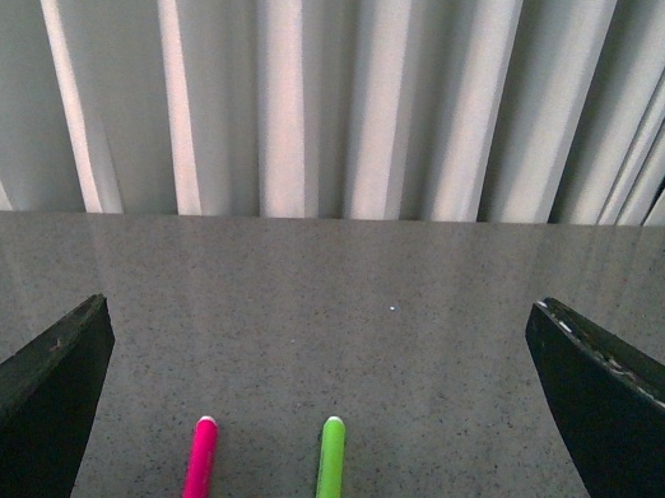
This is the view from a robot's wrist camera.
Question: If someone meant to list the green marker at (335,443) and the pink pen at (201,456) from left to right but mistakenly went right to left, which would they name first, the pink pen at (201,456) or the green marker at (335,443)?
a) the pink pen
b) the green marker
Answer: b

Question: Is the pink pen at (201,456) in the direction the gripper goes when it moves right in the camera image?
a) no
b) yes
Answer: a

